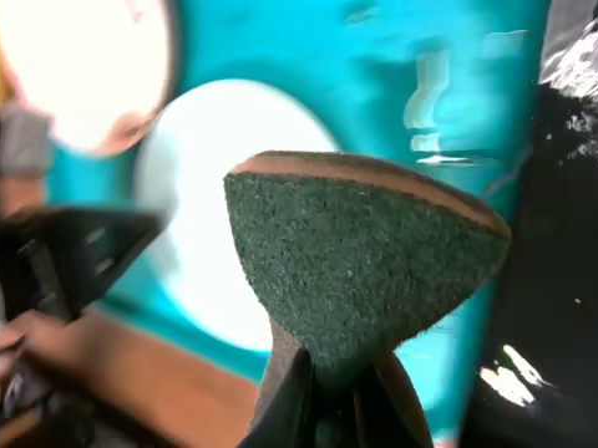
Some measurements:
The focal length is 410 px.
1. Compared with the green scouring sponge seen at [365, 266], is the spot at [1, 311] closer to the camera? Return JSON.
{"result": false}
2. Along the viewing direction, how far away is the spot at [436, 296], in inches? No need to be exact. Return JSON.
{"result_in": 3}
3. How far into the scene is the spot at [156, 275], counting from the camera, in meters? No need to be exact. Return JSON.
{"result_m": 0.37}
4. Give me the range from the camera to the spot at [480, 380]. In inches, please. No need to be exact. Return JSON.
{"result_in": 9}
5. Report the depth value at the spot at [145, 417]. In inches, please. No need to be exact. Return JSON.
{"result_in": 17}
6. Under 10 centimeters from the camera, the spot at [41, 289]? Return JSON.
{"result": false}
